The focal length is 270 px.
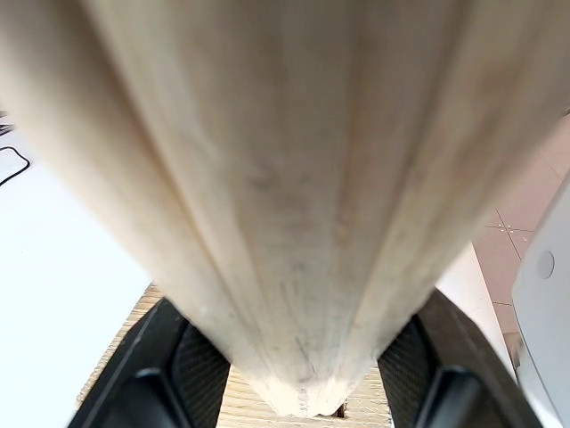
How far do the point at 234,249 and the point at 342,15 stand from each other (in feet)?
0.118

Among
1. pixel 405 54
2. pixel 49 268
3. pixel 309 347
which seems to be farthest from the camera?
pixel 49 268

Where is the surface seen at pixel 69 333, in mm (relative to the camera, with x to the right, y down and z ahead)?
(-237, 109, 285)

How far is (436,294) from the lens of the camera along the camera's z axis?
65 millimetres

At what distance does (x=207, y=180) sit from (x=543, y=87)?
0.156ft

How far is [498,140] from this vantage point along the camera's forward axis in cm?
3.9

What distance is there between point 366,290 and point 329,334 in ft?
0.051

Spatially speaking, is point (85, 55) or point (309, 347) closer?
point (85, 55)

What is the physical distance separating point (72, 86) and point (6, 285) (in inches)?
18.06

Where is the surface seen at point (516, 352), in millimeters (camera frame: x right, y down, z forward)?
(203, 111, 244)

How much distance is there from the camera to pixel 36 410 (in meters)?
0.229

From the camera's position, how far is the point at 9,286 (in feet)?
1.101

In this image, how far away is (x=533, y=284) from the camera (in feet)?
0.650

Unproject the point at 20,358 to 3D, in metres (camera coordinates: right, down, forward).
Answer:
(-0.272, 0.128, 0.265)

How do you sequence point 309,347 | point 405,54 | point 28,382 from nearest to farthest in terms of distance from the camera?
point 405,54 → point 309,347 → point 28,382

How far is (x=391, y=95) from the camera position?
34mm

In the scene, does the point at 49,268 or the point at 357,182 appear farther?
the point at 49,268

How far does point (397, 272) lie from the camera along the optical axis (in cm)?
5.3

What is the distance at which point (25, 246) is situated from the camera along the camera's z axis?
15.34 inches

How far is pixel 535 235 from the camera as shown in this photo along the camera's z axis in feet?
0.677

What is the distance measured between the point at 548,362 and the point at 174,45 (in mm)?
267

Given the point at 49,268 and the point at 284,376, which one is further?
the point at 49,268
